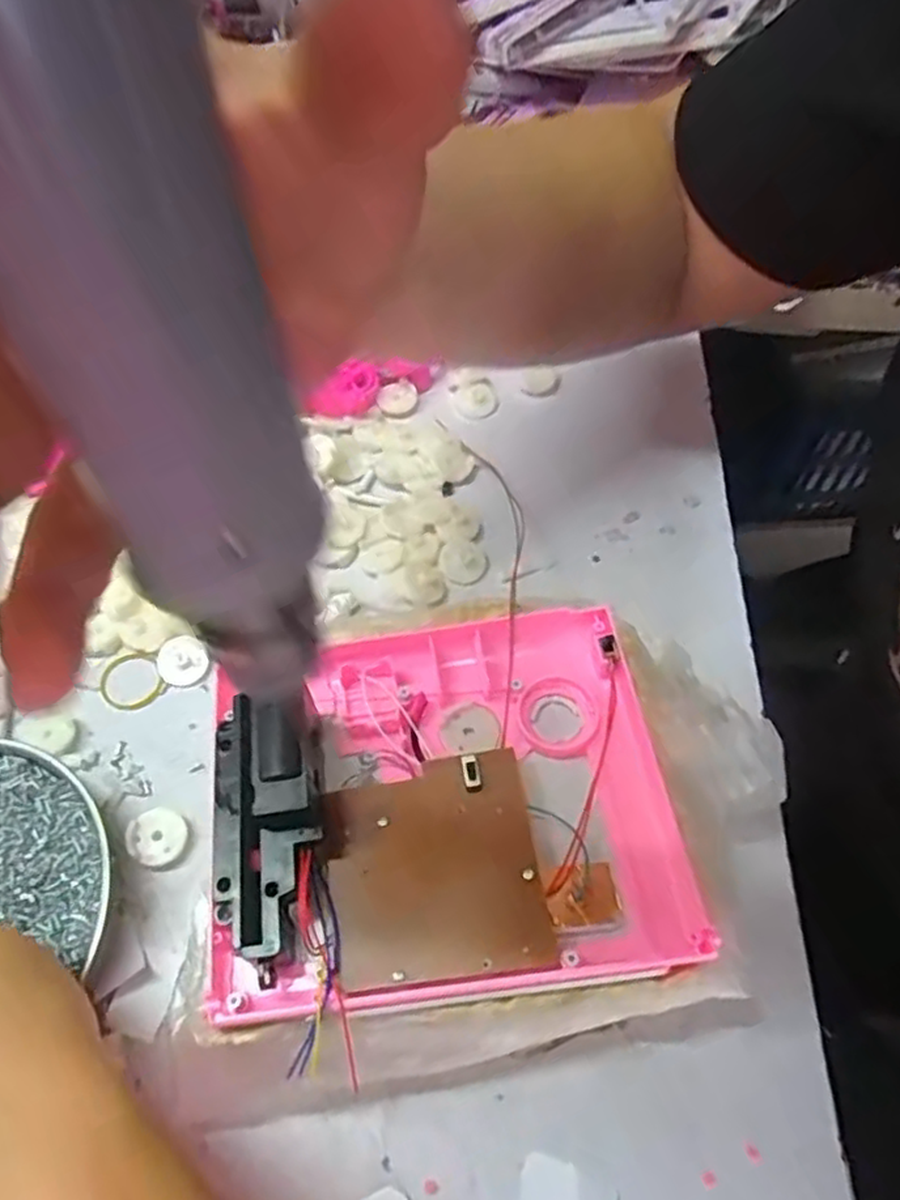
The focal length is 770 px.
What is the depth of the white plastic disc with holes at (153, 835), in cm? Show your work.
Edges: (124, 838), (190, 838)
Actual size ≈ 2.7 cm
Size in pixels = 190 − 124 = 66 px
Depth = focal length × actual size / size in pixels = 770 × 2.7 / 66 = 31.5 cm
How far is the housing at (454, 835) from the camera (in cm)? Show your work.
Edges: (204, 1000), (717, 929)
Actual size ≈ 18.8 cm
Size in pixels = √((717 − 204)² + (1000 − 929)²) = 518 px
Depth = focal length × actual size / size in pixels = 770 × 18.8 / 518 = 27.9 cm
